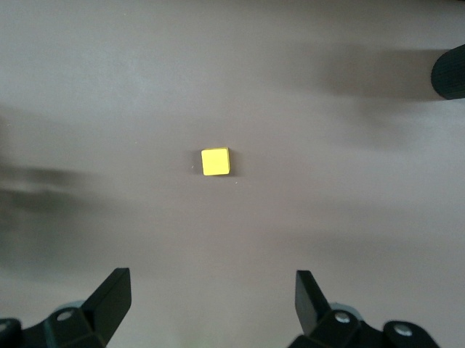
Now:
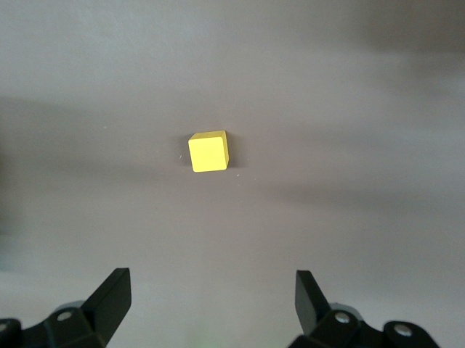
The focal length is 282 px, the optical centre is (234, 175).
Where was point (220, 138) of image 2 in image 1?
[225, 150]
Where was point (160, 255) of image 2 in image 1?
[167, 252]
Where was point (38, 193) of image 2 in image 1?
[72, 194]
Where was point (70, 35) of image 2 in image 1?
[120, 75]
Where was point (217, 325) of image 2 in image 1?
[212, 323]
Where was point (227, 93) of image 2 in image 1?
[231, 119]
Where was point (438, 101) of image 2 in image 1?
[380, 130]
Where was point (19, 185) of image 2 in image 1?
[57, 187]
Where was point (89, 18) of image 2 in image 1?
[136, 64]
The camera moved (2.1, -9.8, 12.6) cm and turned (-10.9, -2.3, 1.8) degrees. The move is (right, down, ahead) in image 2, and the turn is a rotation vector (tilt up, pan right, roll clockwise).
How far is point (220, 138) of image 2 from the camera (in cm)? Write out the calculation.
Same point in image 1: (225, 150)
Lens distortion: small
Corrected for the turn = (225, 150) rotated by (10.9, 2.3, -1.8) degrees = (235, 94)
Shift in y = 94 - 138 = -44 px
Pixels from centre = 94 - 175 = -81 px
Depth = (focal length · move down - pixels from centre · move ahead) / shift = (282 · (-9.8) - (-81) · 12.6) / (-44) = (-2763.6 - (-1020.6)) / (-44) = -1743 / (-44) = 39.6 cm
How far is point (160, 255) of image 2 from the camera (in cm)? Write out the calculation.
Same point in image 1: (167, 252)
Lens distortion: small
Corrected for the turn = (167, 252) rotated by (10.9, 2.3, -1.8) degrees = (182, 198)
Shift in y = 198 - 255 = -57 px
Pixels from centre = 198 - 175 = 23 px
Depth = (focal length · move down - pixels from centre · move ahead) / shift = (282 · (-9.8) - 23 · 12.6) / (-57) = (-2763.6 - 289.8) / (-57) = -3053.4 / (-57) = 53.6 cm
